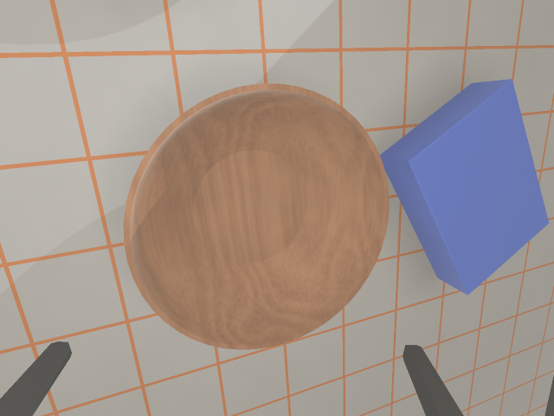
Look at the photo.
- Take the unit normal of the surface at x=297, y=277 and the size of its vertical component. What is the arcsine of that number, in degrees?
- 45 deg
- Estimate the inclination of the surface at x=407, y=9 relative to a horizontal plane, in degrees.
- 0 deg
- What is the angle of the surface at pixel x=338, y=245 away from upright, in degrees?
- 41 deg
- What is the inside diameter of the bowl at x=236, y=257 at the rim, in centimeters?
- 12.9 centimetres
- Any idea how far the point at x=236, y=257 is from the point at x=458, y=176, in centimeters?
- 15.1 centimetres
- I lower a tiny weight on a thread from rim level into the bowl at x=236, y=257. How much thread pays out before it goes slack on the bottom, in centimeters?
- 3.9 centimetres
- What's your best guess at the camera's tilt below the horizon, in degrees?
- 65 deg
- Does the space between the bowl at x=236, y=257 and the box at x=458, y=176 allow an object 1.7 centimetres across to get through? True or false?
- True
